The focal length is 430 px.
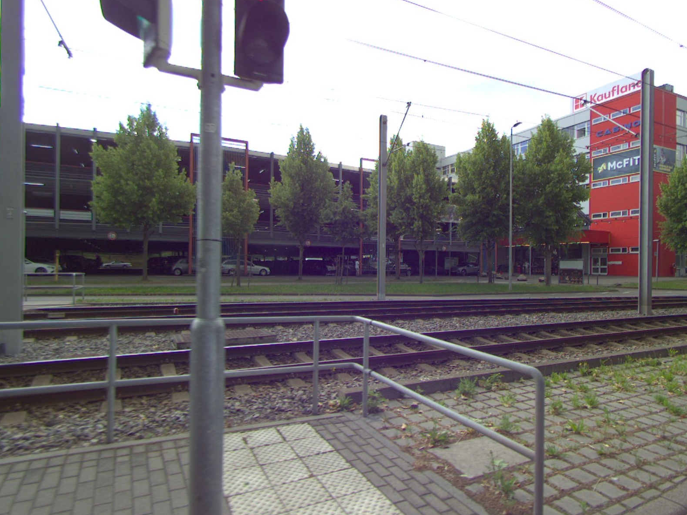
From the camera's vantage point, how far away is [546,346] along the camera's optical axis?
7.15m

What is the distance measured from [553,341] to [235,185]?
21.4 m

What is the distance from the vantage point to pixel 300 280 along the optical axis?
2895 cm

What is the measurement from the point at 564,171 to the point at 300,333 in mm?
32876

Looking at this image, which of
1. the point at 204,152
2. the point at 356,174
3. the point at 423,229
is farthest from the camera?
the point at 356,174

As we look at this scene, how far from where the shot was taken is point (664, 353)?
6602 millimetres

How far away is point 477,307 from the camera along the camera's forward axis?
40.6ft

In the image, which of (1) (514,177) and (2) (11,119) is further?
(1) (514,177)

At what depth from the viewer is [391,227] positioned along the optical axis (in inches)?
1388

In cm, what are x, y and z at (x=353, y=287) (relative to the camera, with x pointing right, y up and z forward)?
(64, -174, 2600)

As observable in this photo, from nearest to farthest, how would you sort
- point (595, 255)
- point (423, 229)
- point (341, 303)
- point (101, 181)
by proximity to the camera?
point (341, 303), point (101, 181), point (423, 229), point (595, 255)

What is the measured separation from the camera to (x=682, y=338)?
291 inches

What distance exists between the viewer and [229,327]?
29.4 ft

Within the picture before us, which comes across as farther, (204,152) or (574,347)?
(574,347)

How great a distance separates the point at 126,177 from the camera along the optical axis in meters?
26.2

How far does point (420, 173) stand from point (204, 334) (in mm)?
24917

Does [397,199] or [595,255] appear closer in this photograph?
[397,199]

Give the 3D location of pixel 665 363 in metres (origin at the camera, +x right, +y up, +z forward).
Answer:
(4.56, -1.43, 5.90)

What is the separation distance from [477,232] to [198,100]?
33.9m

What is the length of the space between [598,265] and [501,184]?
109 feet

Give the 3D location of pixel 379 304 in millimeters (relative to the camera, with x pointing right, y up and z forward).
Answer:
(1211, -1516, 14296)

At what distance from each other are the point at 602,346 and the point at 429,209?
23.3 meters

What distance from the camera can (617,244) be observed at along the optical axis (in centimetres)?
5413
